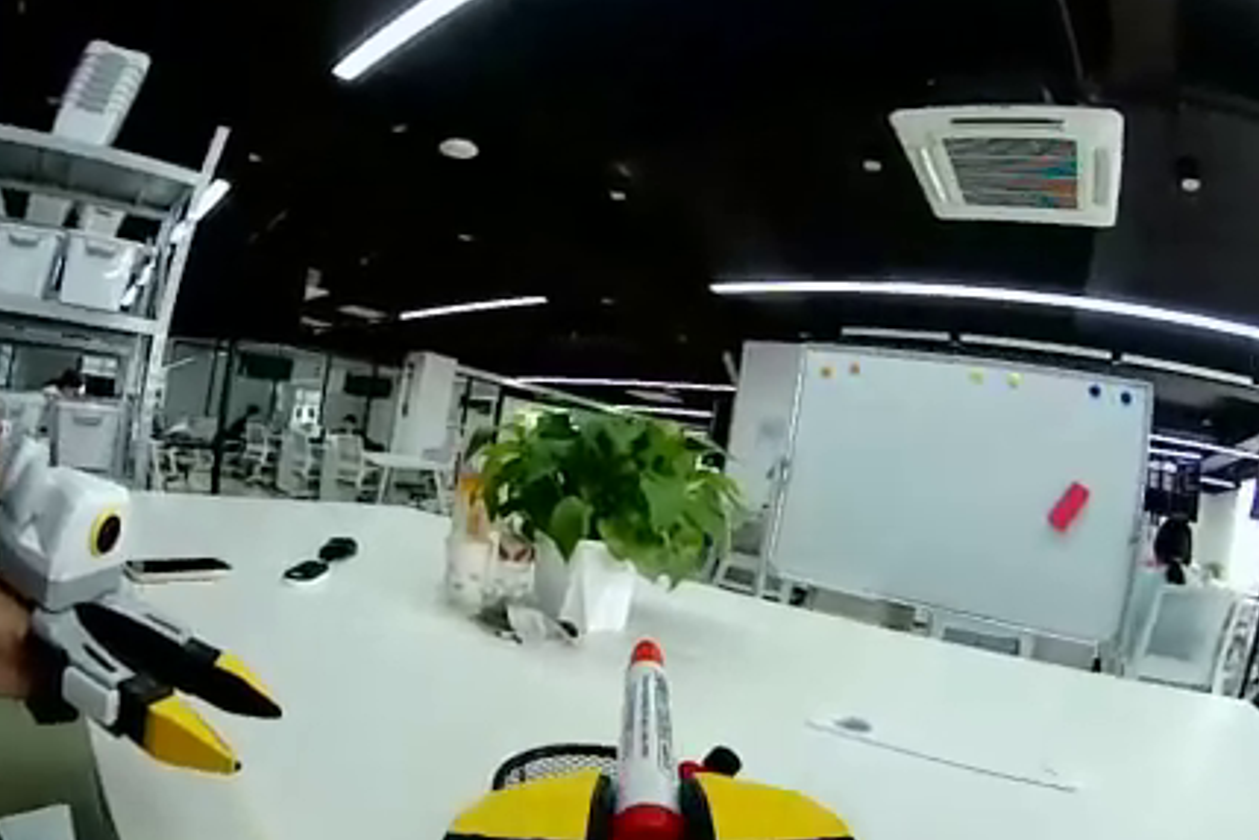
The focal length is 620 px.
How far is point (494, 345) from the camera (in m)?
5.47
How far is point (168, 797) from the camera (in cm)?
25.7
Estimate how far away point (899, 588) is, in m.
1.33
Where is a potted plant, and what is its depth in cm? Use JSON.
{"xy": [620, 497], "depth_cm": 75.7}
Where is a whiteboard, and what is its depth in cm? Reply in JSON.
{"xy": [934, 468], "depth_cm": 129.8}
